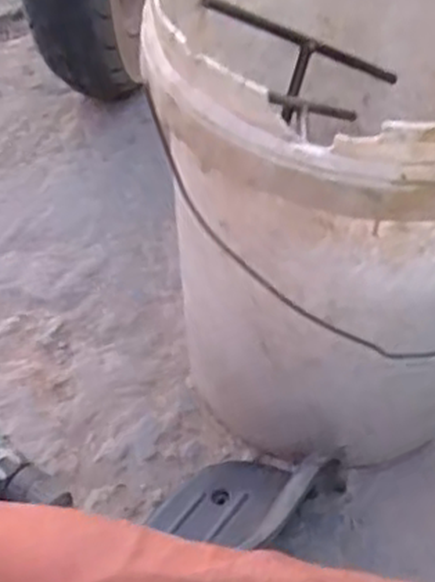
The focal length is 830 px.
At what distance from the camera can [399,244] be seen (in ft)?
1.63

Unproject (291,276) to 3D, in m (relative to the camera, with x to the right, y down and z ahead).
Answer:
(0.048, -0.009, 0.540)

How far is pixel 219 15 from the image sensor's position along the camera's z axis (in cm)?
66.4

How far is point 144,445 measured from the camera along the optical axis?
2.372ft

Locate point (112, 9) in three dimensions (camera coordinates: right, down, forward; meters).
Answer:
(-0.108, -0.291, 0.903)

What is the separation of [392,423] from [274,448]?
0.364 feet

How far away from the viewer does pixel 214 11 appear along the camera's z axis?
0.66 meters

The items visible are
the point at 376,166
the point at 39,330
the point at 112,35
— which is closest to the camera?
the point at 376,166

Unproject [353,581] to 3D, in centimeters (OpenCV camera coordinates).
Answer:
(6.2, 13.1, 36.0)

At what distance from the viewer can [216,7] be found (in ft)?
2.14

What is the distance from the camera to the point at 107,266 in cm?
88.4

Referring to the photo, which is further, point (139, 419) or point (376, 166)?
point (139, 419)

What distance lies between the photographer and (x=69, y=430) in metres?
0.73

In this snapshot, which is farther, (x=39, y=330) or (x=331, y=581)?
(x=39, y=330)

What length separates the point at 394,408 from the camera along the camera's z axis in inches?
24.75

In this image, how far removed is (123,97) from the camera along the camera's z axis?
3.538ft

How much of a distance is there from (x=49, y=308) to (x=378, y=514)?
388 mm

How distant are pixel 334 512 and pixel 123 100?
623 millimetres

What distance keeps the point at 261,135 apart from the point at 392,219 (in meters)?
0.09

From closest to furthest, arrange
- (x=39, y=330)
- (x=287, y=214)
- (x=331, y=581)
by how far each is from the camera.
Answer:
(x=331, y=581)
(x=287, y=214)
(x=39, y=330)

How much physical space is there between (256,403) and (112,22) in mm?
457

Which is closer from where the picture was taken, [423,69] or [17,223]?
[423,69]

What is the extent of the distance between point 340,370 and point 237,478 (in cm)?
13.8
